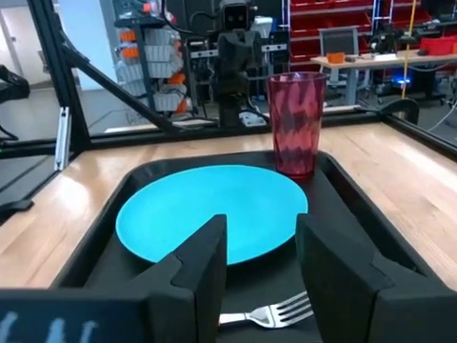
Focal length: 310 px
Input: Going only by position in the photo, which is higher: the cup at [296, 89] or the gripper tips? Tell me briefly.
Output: The cup at [296, 89] is higher in the photo.
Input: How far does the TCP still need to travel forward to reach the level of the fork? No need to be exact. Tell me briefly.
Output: 4 in or so.
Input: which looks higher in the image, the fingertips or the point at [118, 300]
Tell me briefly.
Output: The fingertips are higher in the image.
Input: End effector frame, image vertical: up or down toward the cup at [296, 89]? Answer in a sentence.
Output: The answer is up.
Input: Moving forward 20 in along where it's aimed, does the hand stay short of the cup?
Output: no
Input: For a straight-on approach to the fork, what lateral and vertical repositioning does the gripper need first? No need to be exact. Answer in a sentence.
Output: 1 in right and 6 in down should do it.
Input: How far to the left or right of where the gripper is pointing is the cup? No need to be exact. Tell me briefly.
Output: Probably 3 in right.
